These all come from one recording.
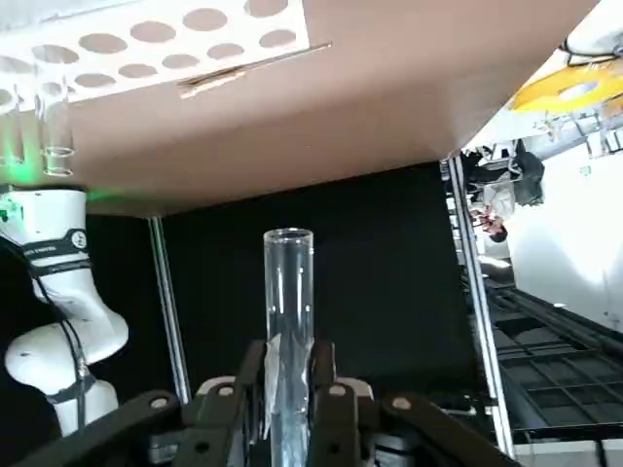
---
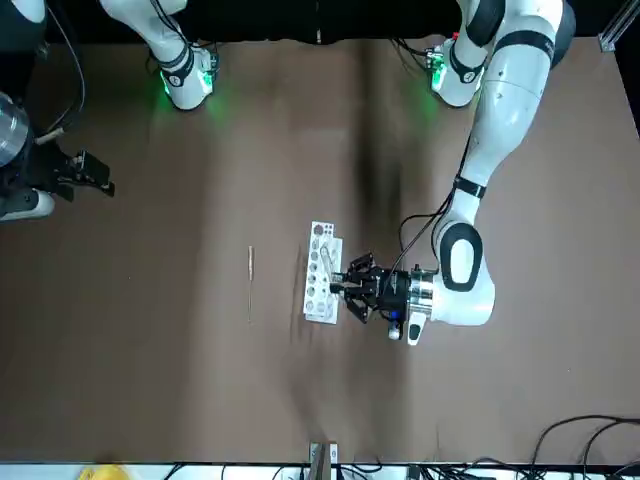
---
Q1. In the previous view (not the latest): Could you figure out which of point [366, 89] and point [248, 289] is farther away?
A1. point [248, 289]

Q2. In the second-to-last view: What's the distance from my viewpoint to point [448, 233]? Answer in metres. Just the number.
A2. 1.33

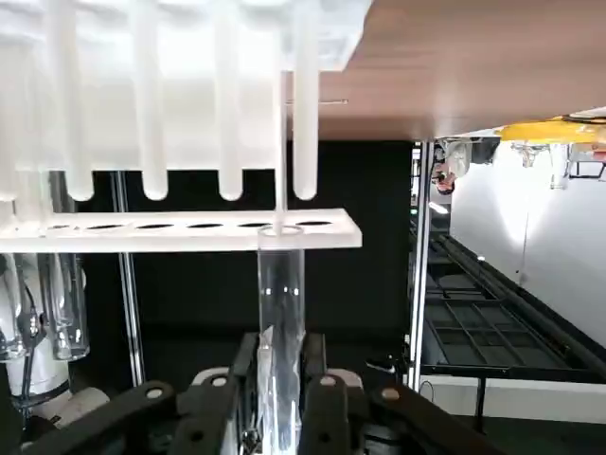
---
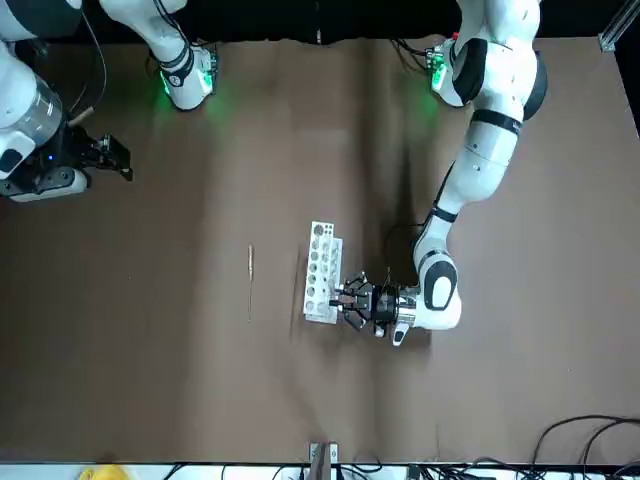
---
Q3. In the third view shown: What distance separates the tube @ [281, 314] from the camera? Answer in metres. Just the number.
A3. 0.14

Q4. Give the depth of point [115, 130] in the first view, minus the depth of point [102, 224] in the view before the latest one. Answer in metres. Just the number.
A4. 0.37

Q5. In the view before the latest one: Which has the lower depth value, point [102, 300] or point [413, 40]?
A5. point [413, 40]

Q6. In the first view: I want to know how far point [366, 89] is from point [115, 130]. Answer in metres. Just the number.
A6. 0.38

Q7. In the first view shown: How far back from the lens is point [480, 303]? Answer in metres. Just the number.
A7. 1.26

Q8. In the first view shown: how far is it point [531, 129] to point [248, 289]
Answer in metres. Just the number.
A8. 1.09

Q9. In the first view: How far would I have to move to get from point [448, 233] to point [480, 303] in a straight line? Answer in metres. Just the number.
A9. 0.26

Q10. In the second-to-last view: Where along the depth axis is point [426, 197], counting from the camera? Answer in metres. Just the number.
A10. 1.30

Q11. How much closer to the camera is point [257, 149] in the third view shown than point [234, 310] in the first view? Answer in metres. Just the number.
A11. 1.28

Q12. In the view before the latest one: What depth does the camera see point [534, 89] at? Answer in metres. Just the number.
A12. 0.33

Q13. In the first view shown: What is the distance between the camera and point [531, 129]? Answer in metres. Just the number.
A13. 1.12

